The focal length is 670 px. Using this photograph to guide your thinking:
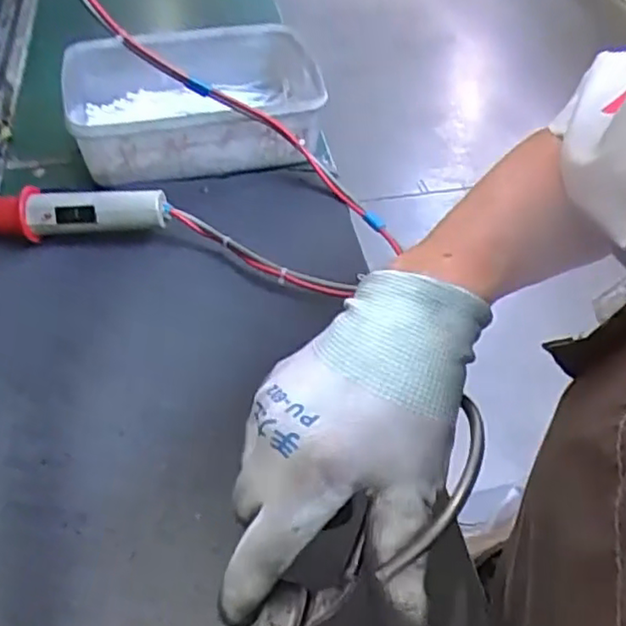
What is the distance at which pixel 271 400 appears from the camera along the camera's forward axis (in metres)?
0.281

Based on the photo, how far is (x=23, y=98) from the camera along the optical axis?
72.0 centimetres

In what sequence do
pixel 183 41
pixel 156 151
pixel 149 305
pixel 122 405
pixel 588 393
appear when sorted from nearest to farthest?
pixel 588 393, pixel 122 405, pixel 149 305, pixel 156 151, pixel 183 41

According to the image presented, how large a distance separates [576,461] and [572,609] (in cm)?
4.4

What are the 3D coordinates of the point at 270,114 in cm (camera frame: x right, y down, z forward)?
(-3.8, -17.6, 59.4)

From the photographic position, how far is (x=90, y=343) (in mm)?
479

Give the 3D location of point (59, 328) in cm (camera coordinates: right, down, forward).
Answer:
(-18.4, 1.1, 48.6)

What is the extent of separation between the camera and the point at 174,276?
52.8 centimetres

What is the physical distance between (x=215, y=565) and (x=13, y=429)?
0.163 meters

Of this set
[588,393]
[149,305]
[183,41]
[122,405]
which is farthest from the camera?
[183,41]

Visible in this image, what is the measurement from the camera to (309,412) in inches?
10.49

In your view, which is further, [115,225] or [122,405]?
[115,225]

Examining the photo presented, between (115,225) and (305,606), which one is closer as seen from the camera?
(305,606)

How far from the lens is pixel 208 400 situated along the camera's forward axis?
1.465ft

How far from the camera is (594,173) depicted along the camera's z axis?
1.036 feet

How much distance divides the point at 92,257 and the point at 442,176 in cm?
163.5

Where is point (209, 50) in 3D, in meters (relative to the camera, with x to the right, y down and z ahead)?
(-0.110, -0.279, 0.709)

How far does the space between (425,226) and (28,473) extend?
1469 millimetres

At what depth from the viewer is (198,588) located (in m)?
0.363

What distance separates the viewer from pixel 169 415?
1.446 feet

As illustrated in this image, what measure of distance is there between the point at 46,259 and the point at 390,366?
368 millimetres

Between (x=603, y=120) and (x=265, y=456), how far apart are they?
0.797 ft

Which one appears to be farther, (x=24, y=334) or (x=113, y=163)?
(x=113, y=163)
